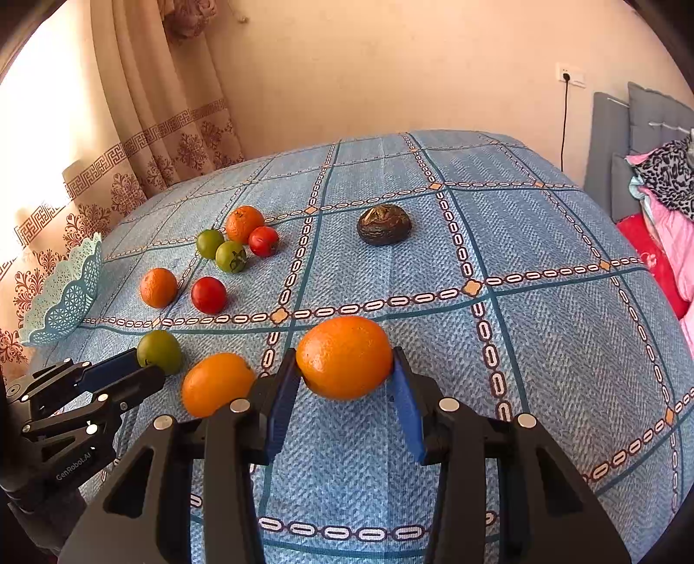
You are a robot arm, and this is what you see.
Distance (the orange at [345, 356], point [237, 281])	146 mm
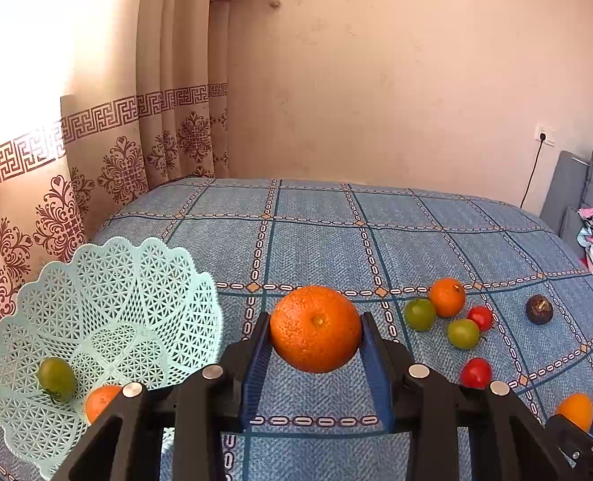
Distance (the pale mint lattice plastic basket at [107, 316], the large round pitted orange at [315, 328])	220 mm
